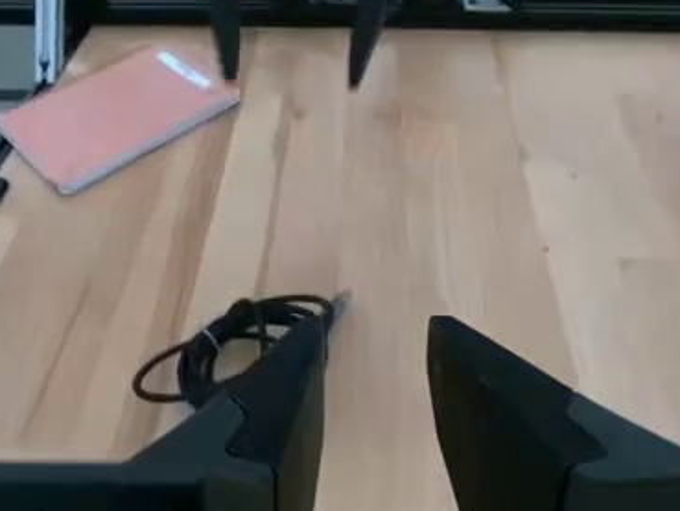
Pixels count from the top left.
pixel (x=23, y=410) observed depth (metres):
0.322
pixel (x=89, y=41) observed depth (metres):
0.579
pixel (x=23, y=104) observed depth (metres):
0.492
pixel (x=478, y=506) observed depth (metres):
0.083
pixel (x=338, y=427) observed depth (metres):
0.320
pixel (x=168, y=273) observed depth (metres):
0.386
